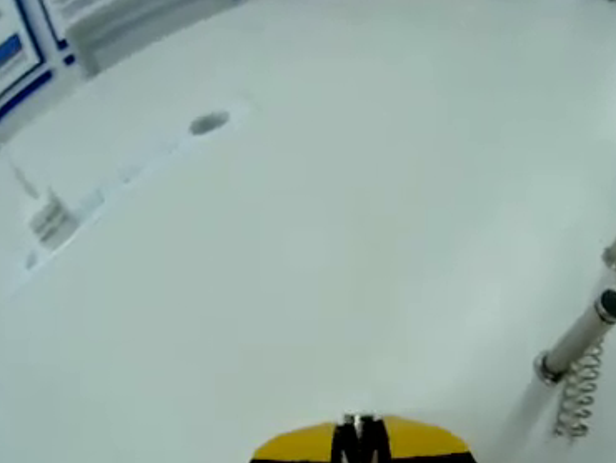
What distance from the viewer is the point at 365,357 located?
147 millimetres

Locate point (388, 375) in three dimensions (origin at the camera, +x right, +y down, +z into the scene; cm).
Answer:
(3.4, 6.2, 14.0)

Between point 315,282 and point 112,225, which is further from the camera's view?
point 112,225

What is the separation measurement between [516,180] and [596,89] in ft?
0.778

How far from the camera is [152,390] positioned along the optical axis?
15.5 centimetres

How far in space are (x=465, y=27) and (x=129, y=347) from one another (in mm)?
549

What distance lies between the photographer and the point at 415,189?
0.689ft

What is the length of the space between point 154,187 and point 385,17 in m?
0.447

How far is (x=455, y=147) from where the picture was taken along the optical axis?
231mm

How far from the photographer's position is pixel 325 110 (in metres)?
0.292

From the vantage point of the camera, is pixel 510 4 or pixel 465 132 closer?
pixel 465 132

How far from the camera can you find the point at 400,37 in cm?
40.5

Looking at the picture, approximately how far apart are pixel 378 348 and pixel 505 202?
120mm

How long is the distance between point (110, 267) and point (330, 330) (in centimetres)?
16.1

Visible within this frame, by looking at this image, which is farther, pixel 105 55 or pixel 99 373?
pixel 105 55

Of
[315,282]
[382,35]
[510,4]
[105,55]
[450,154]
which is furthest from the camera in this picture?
[105,55]

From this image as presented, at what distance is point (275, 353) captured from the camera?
0.515 ft

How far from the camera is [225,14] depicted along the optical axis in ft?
2.442

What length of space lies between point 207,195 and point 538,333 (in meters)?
0.222

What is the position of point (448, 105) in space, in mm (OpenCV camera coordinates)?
(116, -109, 270)

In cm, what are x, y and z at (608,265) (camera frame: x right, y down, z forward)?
(16.7, 1.6, 14.5)

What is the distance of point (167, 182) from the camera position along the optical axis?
26.8 cm

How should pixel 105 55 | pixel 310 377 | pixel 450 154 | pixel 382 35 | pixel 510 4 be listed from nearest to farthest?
1. pixel 310 377
2. pixel 450 154
3. pixel 382 35
4. pixel 510 4
5. pixel 105 55
